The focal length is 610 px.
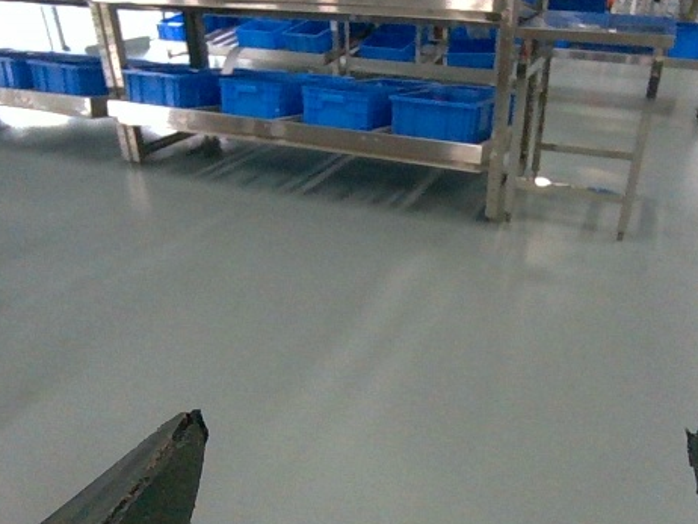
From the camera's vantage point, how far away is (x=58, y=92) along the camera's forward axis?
311.4cm

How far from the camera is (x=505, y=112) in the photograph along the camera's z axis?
90.86 inches

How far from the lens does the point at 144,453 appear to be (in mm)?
87

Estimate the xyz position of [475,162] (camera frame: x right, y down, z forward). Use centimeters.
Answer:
(48.3, -38.0, 231.5)

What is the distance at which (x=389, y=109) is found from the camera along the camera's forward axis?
265.9 cm

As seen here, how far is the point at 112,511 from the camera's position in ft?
0.246

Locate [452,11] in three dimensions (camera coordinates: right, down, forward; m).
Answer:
(0.359, -0.863, 2.113)

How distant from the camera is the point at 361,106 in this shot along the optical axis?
98.32 inches

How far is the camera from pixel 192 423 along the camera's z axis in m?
0.096

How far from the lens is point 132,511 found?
7.6 cm

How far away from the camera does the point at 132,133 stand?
315.4 cm
